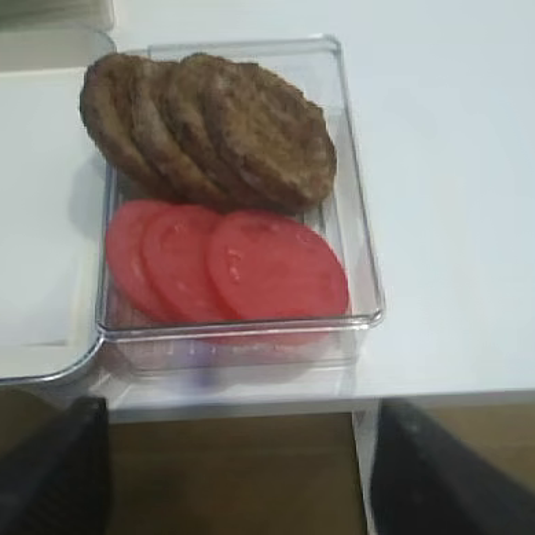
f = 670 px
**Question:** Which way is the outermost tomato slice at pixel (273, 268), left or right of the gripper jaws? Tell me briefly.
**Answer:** Right, as far as I can tell.

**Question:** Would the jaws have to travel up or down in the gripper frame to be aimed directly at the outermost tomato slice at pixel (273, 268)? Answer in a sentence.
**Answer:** It's down.

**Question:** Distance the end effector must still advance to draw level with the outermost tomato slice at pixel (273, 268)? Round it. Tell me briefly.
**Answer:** Approximately 22 cm.

